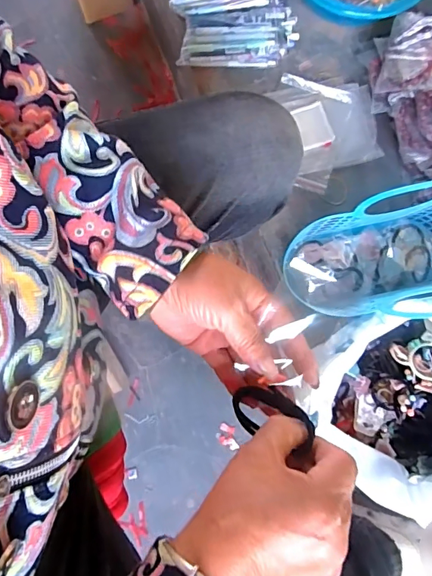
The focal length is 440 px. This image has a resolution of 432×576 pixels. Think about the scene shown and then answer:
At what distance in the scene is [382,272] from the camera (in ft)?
2.06

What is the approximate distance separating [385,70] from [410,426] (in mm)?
503

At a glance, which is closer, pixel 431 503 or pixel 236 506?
pixel 236 506

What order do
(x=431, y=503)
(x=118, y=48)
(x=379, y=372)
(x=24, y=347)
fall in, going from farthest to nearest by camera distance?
1. (x=118, y=48)
2. (x=379, y=372)
3. (x=431, y=503)
4. (x=24, y=347)

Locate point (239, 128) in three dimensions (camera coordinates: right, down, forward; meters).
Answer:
(0.021, -0.155, 0.415)

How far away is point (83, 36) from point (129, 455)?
33.39 inches

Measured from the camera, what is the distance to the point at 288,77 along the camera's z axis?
2.206 feet

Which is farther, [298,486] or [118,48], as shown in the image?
[118,48]

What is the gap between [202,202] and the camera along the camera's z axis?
1.435 ft

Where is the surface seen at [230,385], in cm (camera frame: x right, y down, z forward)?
(0.9, 7.0, 33.6)

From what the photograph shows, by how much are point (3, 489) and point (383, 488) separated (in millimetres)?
472

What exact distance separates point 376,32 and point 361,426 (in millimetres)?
590

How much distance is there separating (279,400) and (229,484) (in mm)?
69

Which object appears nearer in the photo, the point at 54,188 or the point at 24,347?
the point at 24,347

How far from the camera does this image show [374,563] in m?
0.54

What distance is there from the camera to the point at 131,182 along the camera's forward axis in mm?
294

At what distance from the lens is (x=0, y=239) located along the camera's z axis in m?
0.21

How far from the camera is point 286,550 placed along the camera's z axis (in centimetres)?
25.9

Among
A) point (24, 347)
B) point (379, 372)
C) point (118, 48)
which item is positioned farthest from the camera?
point (118, 48)

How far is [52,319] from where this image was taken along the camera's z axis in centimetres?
23.6

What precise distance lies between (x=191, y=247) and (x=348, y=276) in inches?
15.58

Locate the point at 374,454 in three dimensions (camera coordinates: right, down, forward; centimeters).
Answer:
(19.7, 20.6, 59.4)

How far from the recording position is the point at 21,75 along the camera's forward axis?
0.28 meters
